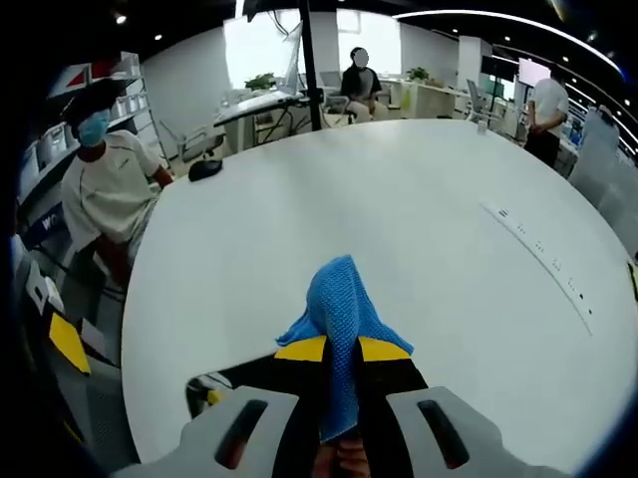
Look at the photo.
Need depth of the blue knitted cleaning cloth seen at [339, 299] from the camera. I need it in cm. I'd estimate 11.3 cm.
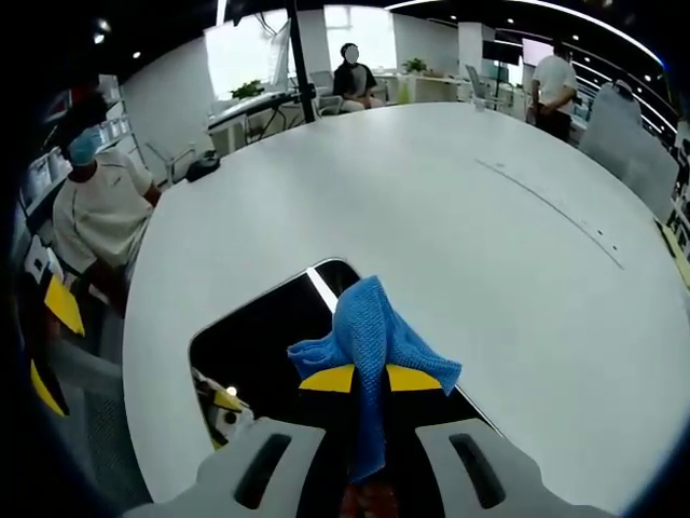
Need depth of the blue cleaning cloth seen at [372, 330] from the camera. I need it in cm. I'd estimate 11.4 cm.
